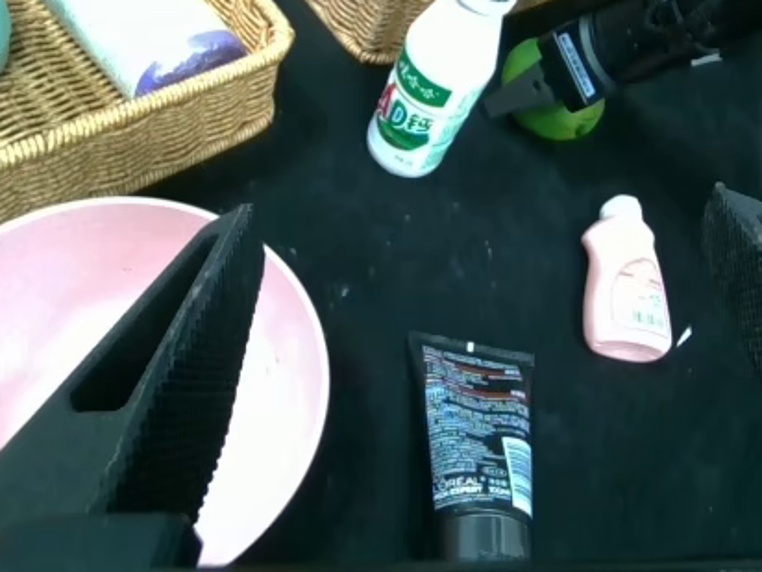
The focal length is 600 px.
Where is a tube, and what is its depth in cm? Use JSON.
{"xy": [472, 376], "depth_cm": 31.8}
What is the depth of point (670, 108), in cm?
51.8
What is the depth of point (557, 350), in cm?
35.7
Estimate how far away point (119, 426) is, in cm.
6.9
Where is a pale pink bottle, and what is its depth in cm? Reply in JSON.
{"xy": [627, 324], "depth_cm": 35.4}
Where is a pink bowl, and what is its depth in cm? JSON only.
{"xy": [4, 315], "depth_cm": 23.4}
